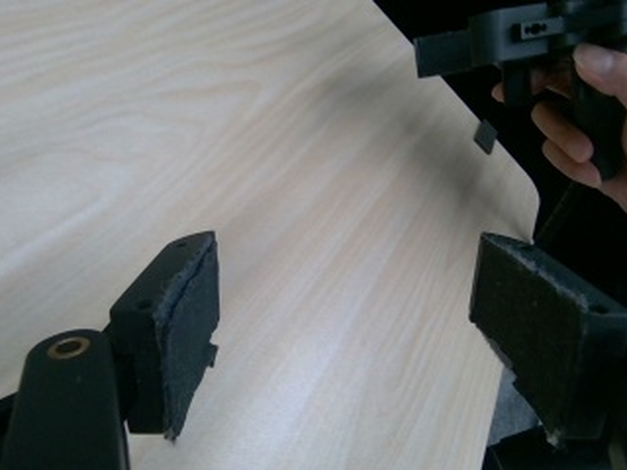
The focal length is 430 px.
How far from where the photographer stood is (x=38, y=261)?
0.151 meters

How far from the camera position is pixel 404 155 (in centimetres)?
31.2

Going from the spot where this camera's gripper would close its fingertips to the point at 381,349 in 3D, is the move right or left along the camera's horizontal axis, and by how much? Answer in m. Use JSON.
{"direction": "right", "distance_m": 0.027}

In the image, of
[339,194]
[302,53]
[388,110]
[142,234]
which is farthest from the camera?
[388,110]

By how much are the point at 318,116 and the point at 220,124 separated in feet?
0.244

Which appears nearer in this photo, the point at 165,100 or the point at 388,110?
the point at 165,100

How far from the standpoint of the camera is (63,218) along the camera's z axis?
16.2cm

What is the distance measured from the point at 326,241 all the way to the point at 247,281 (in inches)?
2.17

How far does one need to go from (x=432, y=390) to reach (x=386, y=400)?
0.111ft

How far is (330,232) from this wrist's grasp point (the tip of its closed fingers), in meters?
0.125

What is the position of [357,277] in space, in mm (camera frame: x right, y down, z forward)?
(24, 23, 235)

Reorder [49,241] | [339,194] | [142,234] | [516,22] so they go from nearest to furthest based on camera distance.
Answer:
1. [49,241]
2. [142,234]
3. [516,22]
4. [339,194]

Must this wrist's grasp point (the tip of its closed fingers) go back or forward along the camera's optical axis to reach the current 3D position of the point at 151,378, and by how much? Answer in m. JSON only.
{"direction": "back", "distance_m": 0.048}

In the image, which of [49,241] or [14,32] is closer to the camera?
[49,241]

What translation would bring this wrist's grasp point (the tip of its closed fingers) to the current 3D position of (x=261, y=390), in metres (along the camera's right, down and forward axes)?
(-0.030, 0.057, 0.063)

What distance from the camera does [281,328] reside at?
195mm

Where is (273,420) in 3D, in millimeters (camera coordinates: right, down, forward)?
(-17, 76, 174)

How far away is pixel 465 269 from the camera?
0.293 metres

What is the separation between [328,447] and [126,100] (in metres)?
0.183

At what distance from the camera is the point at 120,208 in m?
0.177

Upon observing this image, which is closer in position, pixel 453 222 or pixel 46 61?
pixel 46 61

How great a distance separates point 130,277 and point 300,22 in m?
0.235

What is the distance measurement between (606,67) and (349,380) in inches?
7.99

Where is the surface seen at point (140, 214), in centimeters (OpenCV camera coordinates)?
(-7.4, -0.9, 18.1)

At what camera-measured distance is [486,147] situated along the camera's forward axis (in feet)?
1.272

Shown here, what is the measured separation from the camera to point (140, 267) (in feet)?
0.561

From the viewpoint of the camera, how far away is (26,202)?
6.21 inches
